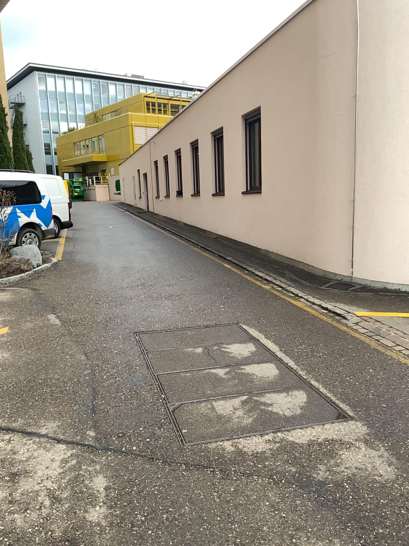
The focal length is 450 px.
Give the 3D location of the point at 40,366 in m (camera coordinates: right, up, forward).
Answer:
(-1.41, -0.86, 3.92)

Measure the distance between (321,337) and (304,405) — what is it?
61.5 inches

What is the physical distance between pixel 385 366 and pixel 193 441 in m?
2.06

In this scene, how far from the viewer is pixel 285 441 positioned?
9.15 ft

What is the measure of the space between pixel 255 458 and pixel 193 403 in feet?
2.55

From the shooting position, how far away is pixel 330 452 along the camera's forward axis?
2.68m

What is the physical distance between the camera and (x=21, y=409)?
317cm

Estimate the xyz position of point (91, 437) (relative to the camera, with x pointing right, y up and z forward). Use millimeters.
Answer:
(-699, -1062, 2834)

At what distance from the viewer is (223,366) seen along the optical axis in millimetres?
3947

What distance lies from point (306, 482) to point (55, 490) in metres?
1.31

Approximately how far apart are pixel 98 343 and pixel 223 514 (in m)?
2.64

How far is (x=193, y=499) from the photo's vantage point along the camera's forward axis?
2.27 metres

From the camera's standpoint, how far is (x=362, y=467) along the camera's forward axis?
2.54 meters

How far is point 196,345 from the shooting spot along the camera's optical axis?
14.6 ft

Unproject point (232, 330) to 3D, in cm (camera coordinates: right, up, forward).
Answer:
(31, -69, 489)

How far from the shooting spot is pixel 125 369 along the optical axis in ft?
12.9

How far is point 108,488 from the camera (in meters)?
2.35
